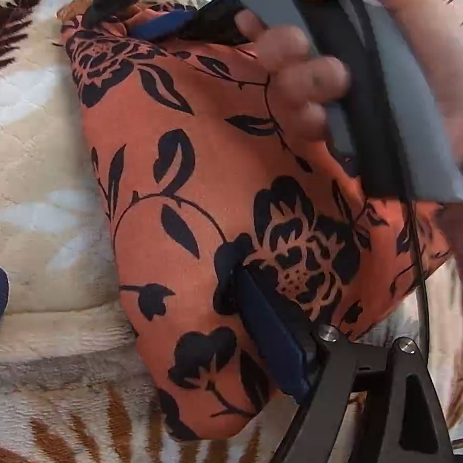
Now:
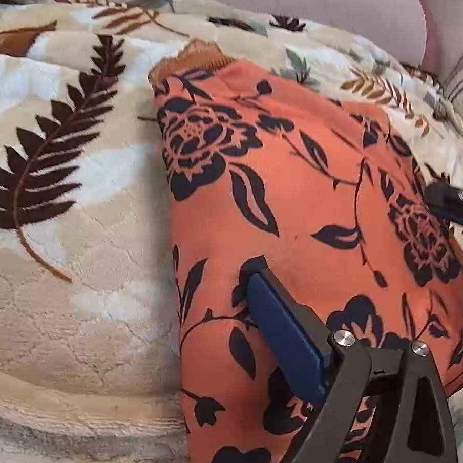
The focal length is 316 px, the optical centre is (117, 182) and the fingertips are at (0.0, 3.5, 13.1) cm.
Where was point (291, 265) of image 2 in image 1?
[209, 145]
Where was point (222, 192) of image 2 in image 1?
[131, 86]
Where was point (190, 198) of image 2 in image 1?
[101, 100]
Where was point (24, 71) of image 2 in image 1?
out of view
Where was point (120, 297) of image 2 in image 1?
[44, 209]
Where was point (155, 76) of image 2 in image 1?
[64, 15]
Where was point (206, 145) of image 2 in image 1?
[114, 56]
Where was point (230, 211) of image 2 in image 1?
[141, 99]
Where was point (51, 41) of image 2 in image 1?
out of view
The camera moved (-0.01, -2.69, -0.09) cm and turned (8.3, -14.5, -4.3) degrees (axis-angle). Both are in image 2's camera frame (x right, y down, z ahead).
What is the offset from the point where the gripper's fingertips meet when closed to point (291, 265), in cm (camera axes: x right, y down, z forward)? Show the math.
Match in image 1: (209, 145)
Lens distortion: too large to triangulate
Depth by eye ≈ 11.6 cm
Right of the camera ≈ 7.4 cm
Down from the camera ≈ 3.6 cm
From the fingertips = (right, down, depth) - fingertips = (7.4, 3.6, 11.6) - (0.0, 3.5, 13.1) = (7.4, 0.1, -1.5) cm
Between the fingers? no
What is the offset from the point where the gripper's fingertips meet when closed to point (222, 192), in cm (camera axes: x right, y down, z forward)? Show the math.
Match in image 1: (131, 86)
Lens distortion: small
Corrected for the turn = (131, 86) rotated by (-8.3, 14.5, 4.3) degrees = (218, 136)
Shift in y = 136 - 192 = -56 px
Pixels from centre = 136 - 182 = -46 px
Depth = (focal length * move down - pixels from centre * move ahead) / shift = (316 * (-2.69) - (-46) * (-0.09)) / (-56) = (-850.04 - 4.14) / (-56) = -854.18 / (-56) = 15.3 cm
Right of the camera ≈ 5.2 cm
Down from the camera ≈ 0.5 cm
From the fingertips = (right, down, depth) - fingertips = (5.2, 0.5, 15.3) - (0.0, 3.5, 13.1) = (5.2, -3.0, 2.2) cm
Between the fingers? no
